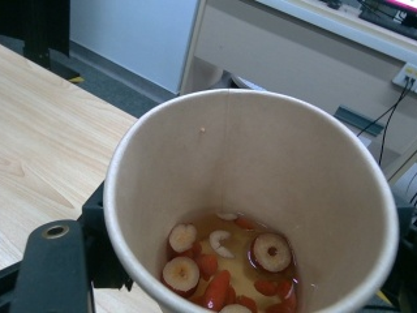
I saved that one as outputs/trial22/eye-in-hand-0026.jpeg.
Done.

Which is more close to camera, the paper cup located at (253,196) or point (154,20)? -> paper cup located at (253,196)
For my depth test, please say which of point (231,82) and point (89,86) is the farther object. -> point (231,82)
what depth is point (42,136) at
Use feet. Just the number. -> 1.2
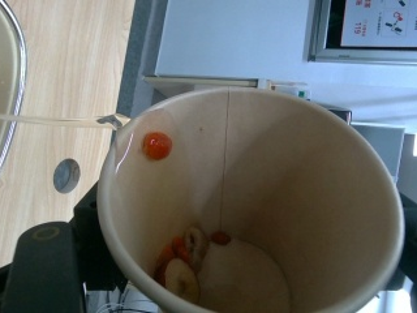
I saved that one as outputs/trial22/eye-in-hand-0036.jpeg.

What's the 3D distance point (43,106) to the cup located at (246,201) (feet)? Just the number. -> 1.0
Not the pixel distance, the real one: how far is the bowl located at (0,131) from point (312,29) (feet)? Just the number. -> 5.0
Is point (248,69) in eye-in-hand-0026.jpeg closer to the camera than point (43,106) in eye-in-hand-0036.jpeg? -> no
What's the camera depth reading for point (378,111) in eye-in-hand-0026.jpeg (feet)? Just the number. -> 4.0
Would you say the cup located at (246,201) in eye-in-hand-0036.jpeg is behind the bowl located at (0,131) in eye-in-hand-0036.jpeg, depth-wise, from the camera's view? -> no
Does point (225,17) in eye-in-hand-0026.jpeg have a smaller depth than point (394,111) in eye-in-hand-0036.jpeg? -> yes
